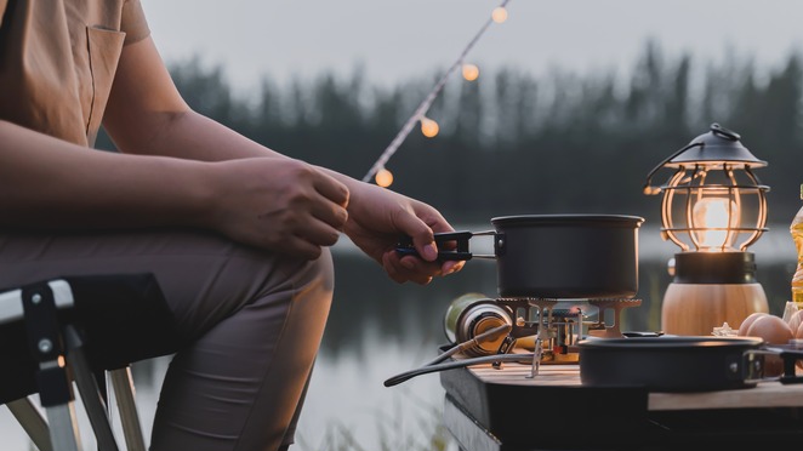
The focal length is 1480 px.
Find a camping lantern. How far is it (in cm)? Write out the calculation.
Pixel: (712, 233)
Edge pixels: (707, 335), (715, 124)
Apparent size = √((715 - 707)² + (335 - 124)²) = 211 px
Actual size ≈ 23.9 cm
Depth = focal length × actual size / apparent size = 1480 × 23.9 / 211 = 167.6 cm
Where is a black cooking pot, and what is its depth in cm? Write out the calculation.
Pixel: (556, 255)
Edge pixels: (398, 247), (636, 257)
Apparent size = √((636 - 398)² + (257 - 247)²) = 238 px
Actual size ≈ 20.8 cm
Depth = focal length × actual size / apparent size = 1480 × 20.8 / 238 = 129.3 cm
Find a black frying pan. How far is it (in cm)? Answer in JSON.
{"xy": [710, 363], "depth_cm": 114.0}
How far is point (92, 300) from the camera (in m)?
1.049
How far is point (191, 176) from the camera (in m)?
1.090
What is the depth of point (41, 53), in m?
1.129
